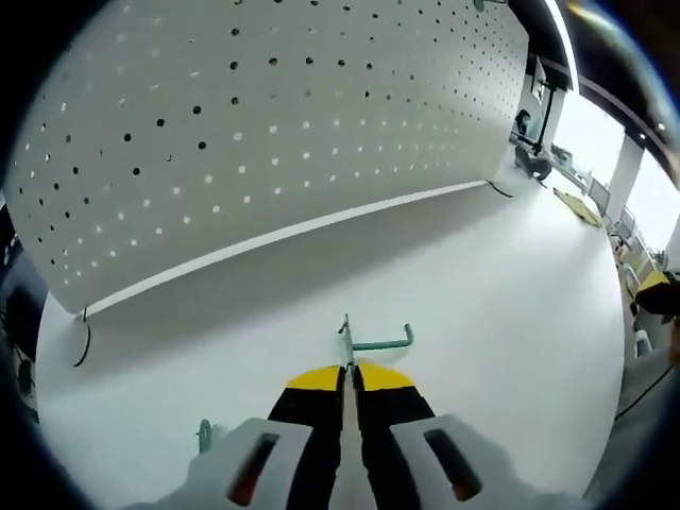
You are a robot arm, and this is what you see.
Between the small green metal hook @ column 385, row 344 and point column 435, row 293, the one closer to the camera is the small green metal hook @ column 385, row 344.
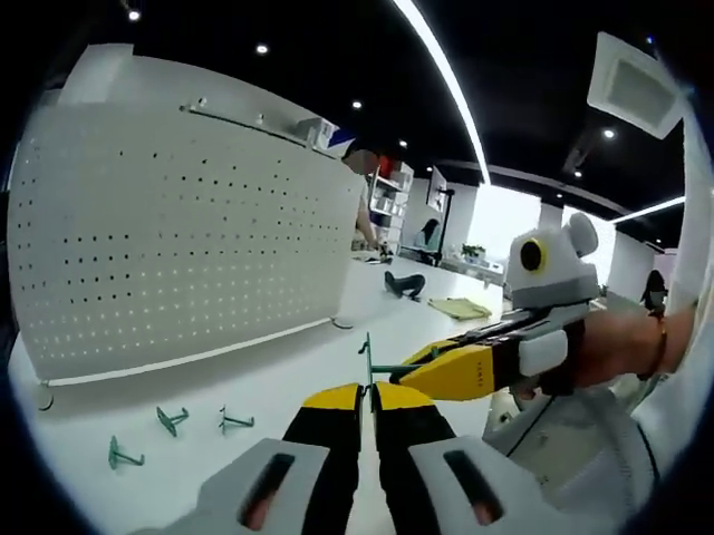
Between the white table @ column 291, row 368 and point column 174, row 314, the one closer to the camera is point column 174, row 314.
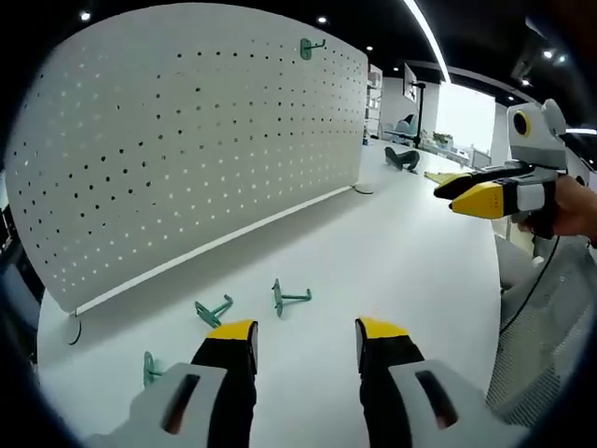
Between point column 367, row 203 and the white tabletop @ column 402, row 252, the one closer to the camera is the white tabletop @ column 402, row 252.
